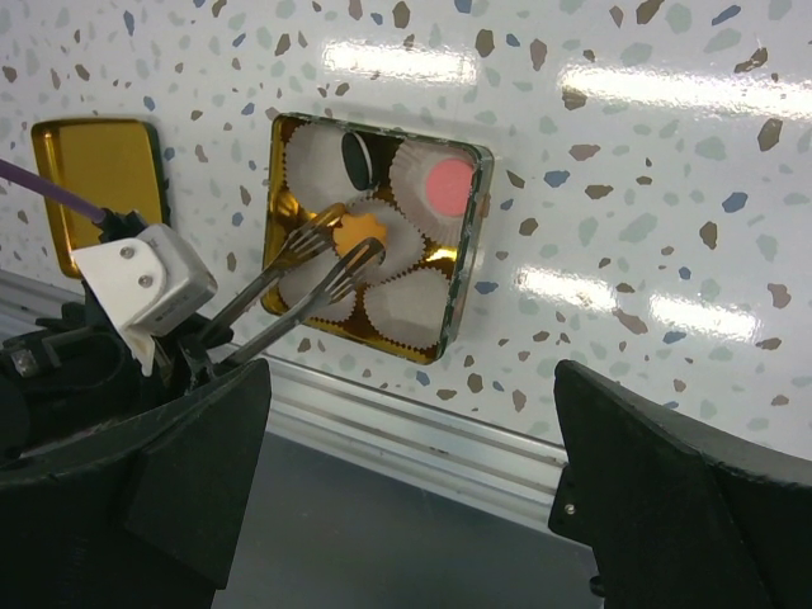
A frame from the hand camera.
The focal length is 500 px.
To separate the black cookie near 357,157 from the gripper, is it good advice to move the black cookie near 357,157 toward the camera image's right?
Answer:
no
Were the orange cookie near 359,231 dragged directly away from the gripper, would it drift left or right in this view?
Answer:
left
